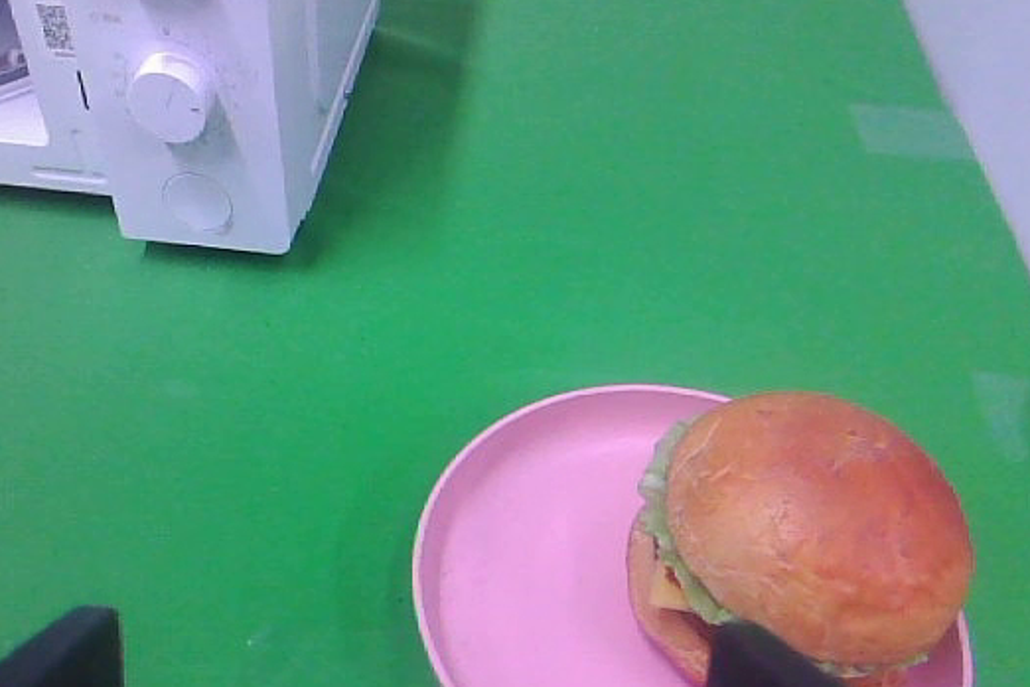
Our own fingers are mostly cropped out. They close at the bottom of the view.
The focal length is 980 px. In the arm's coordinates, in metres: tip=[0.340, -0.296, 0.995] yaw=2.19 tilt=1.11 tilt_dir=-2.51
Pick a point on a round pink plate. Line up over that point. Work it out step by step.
Round pink plate: at (533, 642)
Spot straight below the gripper: below the picture
Error right in the picture ≈ 0.043 m
Error up in the picture ≈ 0.141 m
Picture right, in the arm's axes = (cos(yaw), sin(yaw)) = (cos(2.19), sin(2.19)) = (-0.580, 0.814)
Picture up, in the arm's axes = (-sin(yaw), cos(yaw)) = (-0.814, -0.580)
Move = error right × picture right + error up × picture up = 0.043 × (-0.580, 0.814) + 0.141 × (-0.814, -0.580) = (-0.140, -0.047) m
New position = tip + move = (0.340, -0.296) + (-0.140, -0.047) = (0.200, -0.343) m
Distance to move = √((-0.140)² + (-0.047)²) = 0.148 m
Lined up before the move (within 0.02 m)? 0.148 ≥ 0.02, so no
